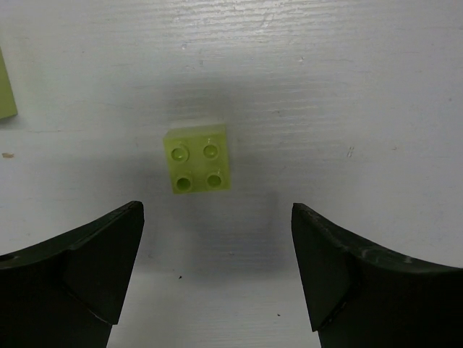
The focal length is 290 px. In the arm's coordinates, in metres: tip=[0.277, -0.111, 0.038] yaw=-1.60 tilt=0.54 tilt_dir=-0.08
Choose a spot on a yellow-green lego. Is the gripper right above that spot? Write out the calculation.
Yellow-green lego: pixel (199, 159)
Going straight down, the gripper lands at: (216, 189)
Offset right in the image ~ -0.008 m
Offset up in the image ~ 0.025 m
Image right, in the arm's axes = (cos(yaw), sin(yaw)) = (cos(-1.60), sin(-1.60)) = (-0.029, -1.000)
Image up, in the arm's axes = (-sin(yaw), cos(yaw)) = (1.000, -0.029)
Move = offset right * image right + offset up * image up = -0.008 * (-0.029, -1.000) + 0.025 * (1.000, -0.029) = (0.025, 0.007) m
New position = tip + move = (0.277, -0.111) + (0.025, 0.007) = (0.302, -0.104) m
Length of the move = sqrt(0.025**2 + 0.007**2) = 0.026 m
Lined up (within 0.02 m)? 0.026 >= 0.02, so no
